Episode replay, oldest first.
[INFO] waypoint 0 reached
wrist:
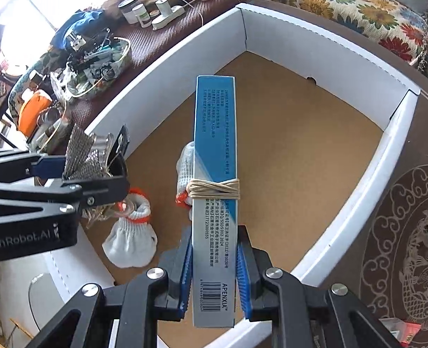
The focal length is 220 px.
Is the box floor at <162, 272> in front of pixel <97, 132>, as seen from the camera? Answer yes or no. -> Yes
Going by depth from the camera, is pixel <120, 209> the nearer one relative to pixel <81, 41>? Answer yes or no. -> Yes
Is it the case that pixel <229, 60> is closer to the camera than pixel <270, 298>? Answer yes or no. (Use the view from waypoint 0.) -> No
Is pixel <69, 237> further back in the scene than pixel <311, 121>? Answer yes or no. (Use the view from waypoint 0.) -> No
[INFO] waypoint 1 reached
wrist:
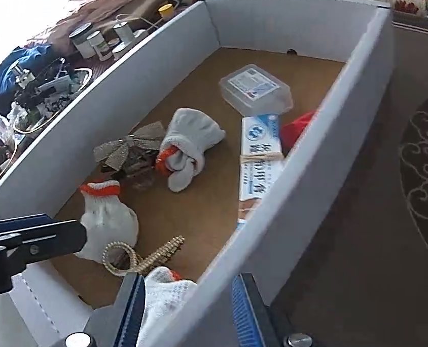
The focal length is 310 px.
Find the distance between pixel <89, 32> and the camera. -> Approximately 885 millimeters
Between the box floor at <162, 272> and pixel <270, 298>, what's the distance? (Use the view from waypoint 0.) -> Approximately 43 millimeters
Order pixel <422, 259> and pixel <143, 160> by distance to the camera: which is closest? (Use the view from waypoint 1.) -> Pixel <422, 259>
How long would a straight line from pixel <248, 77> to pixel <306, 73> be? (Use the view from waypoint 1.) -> Approximately 95 millimeters
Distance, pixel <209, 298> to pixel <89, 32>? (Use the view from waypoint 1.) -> Approximately 985 millimeters
